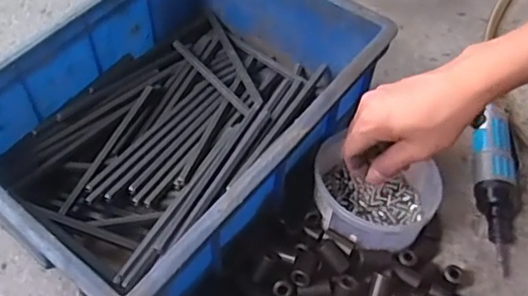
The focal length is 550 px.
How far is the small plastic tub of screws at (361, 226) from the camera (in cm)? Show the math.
Edges: (313, 191), (442, 191)
True span parallel to the image plane ≈ 13.1 cm
Span in the image = 442 - 313 = 129 px
Distance = focal length × true span / span in the image = 550 × 13.1 / 129 = 55.9 cm
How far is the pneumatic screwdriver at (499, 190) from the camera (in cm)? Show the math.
Edges: (493, 104), (505, 277)
True span parallel to the image plane ≈ 18.7 cm
Span in the image = √((505 - 493)² + (277 - 104)²) = 173 px
Distance = focal length × true span / span in the image = 550 × 18.7 / 173 = 59.5 cm
